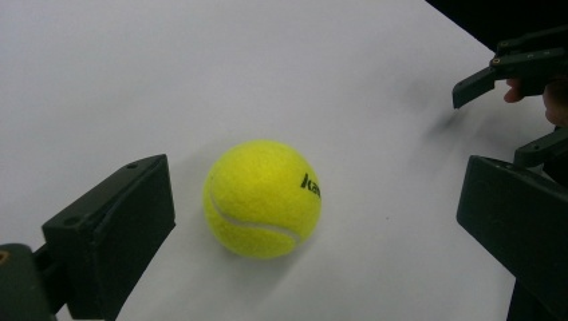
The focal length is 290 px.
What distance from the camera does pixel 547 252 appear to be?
0.068m

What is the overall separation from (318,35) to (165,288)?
0.278 m

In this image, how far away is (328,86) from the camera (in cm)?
28.2

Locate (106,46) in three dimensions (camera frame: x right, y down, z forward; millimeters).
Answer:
(-140, -90, 227)

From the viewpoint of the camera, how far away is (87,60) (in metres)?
0.216

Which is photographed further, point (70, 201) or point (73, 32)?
point (73, 32)

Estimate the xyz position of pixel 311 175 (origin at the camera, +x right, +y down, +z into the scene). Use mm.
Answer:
(14, 8, 155)

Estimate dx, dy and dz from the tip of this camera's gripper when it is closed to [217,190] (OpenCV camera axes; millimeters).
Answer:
(-42, 13, 31)

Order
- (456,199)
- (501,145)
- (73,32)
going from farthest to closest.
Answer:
(501,145) → (456,199) → (73,32)

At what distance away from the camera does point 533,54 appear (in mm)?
245

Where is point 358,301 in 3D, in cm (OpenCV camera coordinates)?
(4.9, 9.3, 19.0)

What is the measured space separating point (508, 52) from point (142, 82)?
1.042 feet

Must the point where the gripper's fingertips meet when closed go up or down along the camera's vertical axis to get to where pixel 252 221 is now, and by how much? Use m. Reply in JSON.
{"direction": "down", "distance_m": 0.026}

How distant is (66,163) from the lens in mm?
177

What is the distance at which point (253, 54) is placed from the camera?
27.2 centimetres

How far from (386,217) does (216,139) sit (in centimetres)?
14.5

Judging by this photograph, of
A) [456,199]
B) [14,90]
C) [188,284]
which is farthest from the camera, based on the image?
[456,199]

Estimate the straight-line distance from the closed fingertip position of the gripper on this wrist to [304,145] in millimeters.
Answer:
128

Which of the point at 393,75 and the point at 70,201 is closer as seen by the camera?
the point at 70,201

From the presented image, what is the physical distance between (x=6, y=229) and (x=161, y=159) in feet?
0.436

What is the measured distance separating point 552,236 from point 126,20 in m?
0.298

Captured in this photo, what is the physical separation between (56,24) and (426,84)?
35.6 cm

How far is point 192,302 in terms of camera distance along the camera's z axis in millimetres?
162

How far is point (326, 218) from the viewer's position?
21.3 cm

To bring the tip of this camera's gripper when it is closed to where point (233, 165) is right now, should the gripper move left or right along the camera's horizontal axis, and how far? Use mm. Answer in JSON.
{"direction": "left", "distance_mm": 35}

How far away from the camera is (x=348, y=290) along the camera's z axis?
0.629 ft

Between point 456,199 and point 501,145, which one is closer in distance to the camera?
point 456,199
